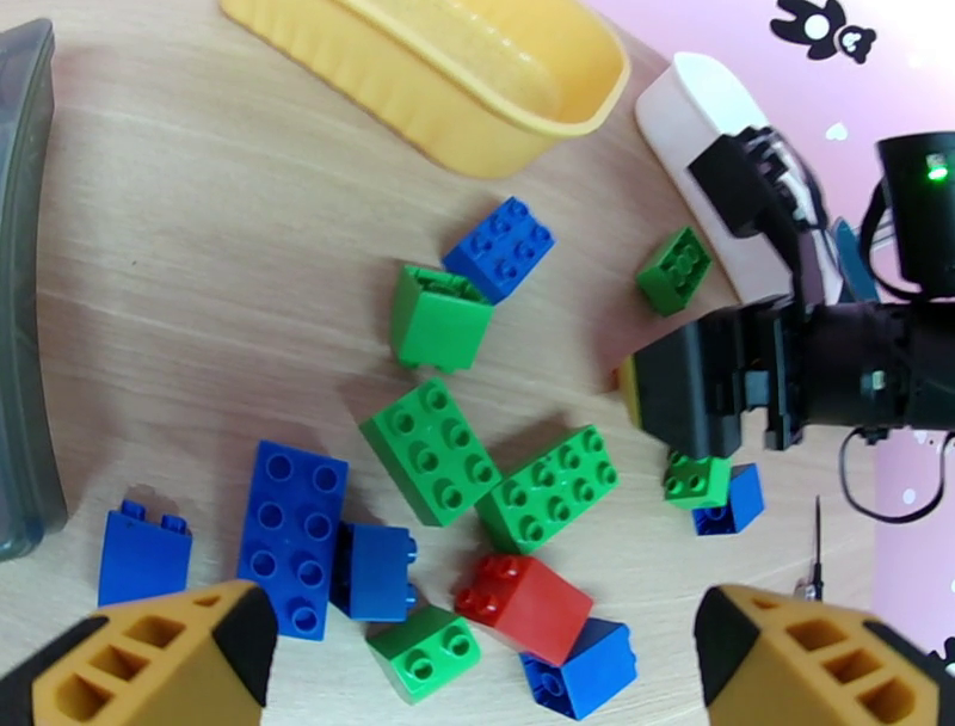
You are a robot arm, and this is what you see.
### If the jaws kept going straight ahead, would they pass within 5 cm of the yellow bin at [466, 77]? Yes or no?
no

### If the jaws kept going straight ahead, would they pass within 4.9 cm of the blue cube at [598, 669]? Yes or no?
no

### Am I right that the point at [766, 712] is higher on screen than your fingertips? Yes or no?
No.

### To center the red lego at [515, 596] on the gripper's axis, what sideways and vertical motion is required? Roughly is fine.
Aligning the claw with the red lego at [515, 596] in the gripper's own frame takes 1 cm to the right and 6 cm down.

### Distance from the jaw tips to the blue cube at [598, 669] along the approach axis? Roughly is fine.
That'd be 4 cm.

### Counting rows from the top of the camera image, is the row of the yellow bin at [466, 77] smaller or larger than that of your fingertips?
The row number is smaller for the yellow bin at [466, 77].

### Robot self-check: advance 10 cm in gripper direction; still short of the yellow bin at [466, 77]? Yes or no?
yes

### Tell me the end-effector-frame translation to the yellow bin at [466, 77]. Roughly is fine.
Go 1 cm to the left, 11 cm up and 15 cm forward.

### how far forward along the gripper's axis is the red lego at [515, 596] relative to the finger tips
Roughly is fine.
5 cm in the pointing direction.

